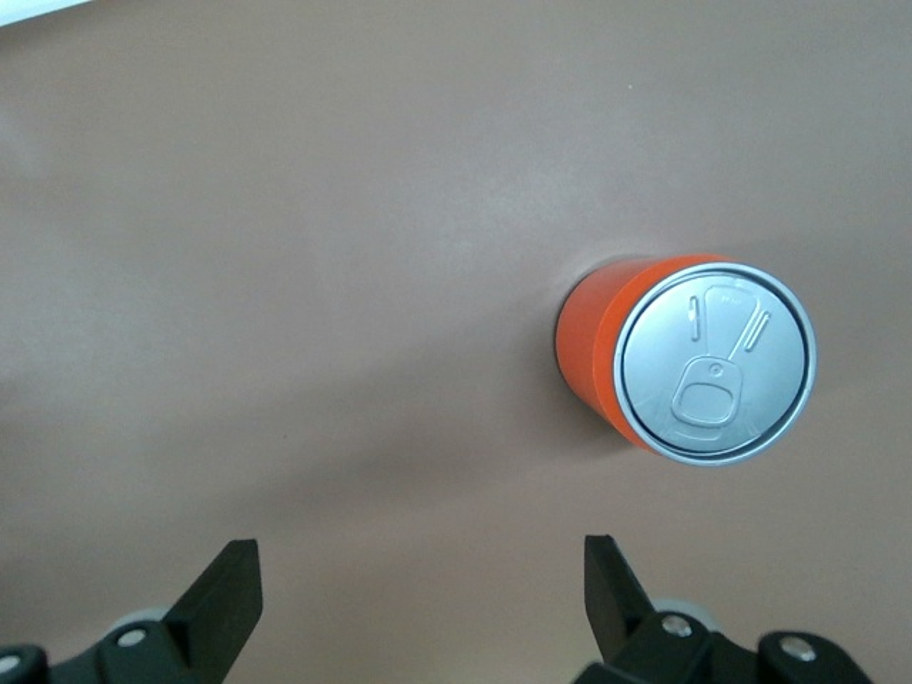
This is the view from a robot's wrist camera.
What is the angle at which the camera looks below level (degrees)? roughly 82°
